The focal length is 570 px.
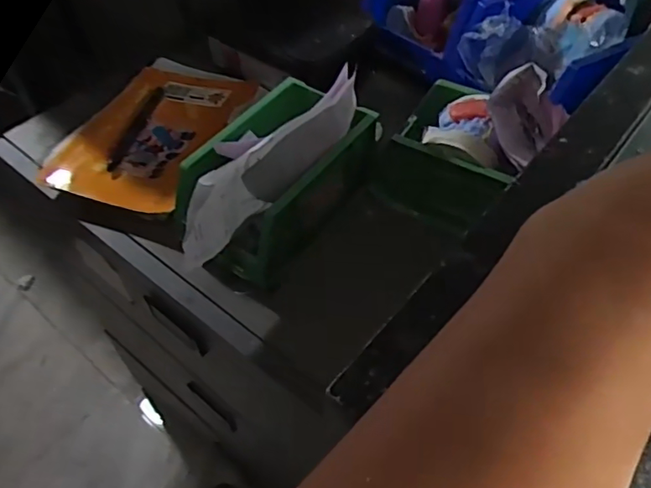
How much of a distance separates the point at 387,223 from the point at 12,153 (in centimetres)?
40.2

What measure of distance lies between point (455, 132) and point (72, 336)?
31.64 inches

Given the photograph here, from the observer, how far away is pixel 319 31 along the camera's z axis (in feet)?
1.993

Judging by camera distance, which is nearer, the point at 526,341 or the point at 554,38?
the point at 526,341

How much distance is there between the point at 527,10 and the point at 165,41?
0.763m

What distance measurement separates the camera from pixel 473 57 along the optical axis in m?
0.557

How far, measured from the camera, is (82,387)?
1.003 meters

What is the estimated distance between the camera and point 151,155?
0.558 m

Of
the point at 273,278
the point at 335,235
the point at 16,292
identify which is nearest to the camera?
the point at 273,278

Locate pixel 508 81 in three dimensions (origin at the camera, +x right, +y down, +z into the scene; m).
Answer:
(0.140, -0.124, 0.432)

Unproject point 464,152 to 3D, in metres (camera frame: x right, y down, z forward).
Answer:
(0.111, -0.073, 0.451)

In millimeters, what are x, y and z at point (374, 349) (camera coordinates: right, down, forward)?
(21, 45, 242)

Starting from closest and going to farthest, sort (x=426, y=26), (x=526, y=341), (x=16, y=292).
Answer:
(x=526, y=341)
(x=426, y=26)
(x=16, y=292)

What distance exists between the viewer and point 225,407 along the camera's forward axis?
645mm

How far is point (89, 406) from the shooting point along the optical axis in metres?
1.014

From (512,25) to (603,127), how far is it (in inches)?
8.75

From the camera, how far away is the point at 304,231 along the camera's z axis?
1.608 ft

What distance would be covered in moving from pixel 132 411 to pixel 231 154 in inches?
28.47

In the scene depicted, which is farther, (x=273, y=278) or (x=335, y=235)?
(x=335, y=235)

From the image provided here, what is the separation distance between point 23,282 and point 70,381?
0.250 meters

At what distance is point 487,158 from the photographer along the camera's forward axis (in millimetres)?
450

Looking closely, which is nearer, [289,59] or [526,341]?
[526,341]

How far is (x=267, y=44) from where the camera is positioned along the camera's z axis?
1.901ft
